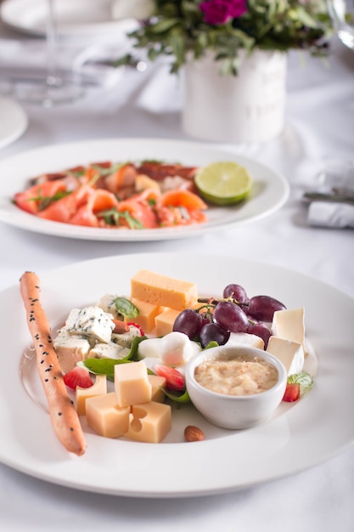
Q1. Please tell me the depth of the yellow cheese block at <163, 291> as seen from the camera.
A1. 90.1cm

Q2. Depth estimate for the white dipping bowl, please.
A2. 76.2cm

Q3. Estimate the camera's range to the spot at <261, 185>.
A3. 117.7cm

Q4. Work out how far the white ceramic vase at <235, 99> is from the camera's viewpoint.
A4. 133.5cm

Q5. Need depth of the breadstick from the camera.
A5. 80.5cm

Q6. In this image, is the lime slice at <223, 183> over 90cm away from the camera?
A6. Yes

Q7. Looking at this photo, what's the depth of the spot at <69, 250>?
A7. 106.9cm

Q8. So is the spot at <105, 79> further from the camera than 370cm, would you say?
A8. No

